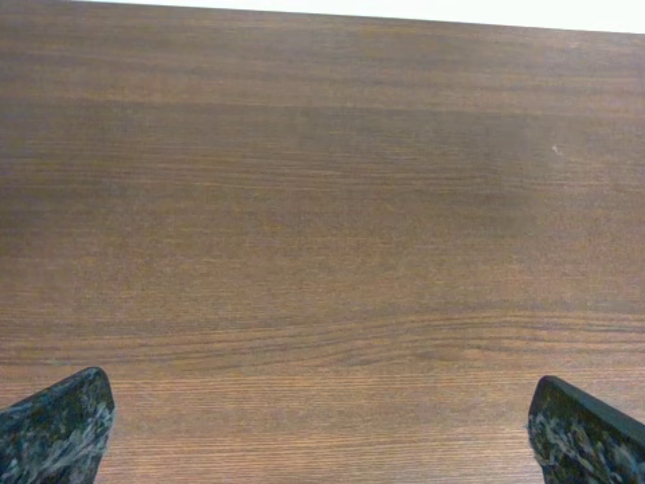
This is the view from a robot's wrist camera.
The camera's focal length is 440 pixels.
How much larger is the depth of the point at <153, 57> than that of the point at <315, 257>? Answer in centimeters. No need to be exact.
8 centimeters
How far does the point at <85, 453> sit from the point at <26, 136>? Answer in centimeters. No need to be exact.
45 centimeters
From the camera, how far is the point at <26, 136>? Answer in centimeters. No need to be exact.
43 centimeters
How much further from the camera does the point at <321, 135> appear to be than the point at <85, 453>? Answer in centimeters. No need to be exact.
38 centimeters
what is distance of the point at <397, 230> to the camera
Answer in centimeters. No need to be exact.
42 centimeters
